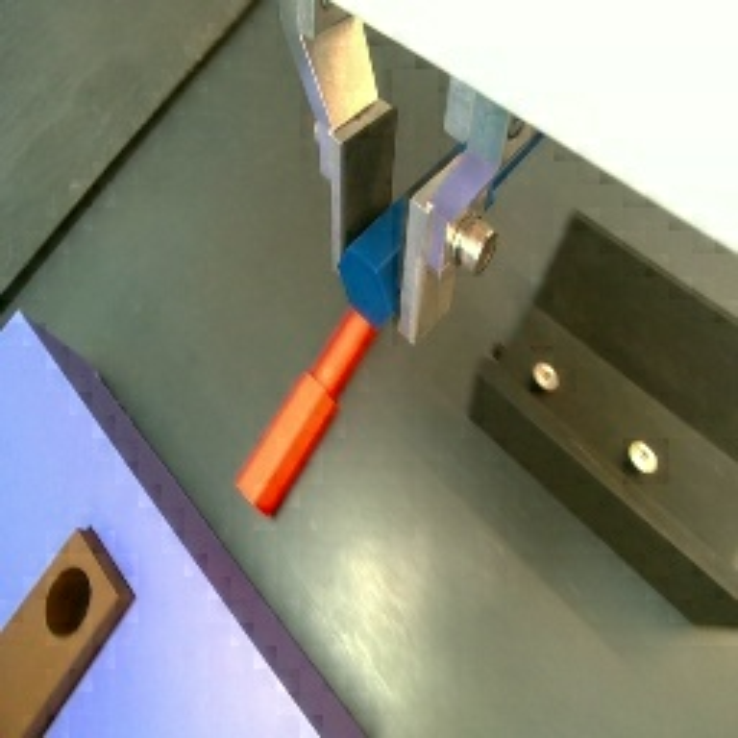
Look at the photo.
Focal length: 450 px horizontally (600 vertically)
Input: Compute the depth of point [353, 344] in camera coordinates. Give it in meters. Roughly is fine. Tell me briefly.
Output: In camera coordinates, point [353, 344] has a depth of 0.24m.
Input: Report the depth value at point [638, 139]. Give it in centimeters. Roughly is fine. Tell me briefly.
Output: The camera sees point [638, 139] at a depth of 6cm.
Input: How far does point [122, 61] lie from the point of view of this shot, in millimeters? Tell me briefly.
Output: The camera sees point [122, 61] at a depth of 306mm.
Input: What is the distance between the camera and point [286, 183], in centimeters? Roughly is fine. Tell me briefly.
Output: In this image, the depth of point [286, 183] is roughly 29cm.
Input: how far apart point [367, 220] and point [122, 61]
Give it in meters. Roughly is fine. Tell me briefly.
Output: The straight-line distance between point [367, 220] and point [122, 61] is 0.26m.
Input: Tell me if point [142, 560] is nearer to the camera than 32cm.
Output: Yes.
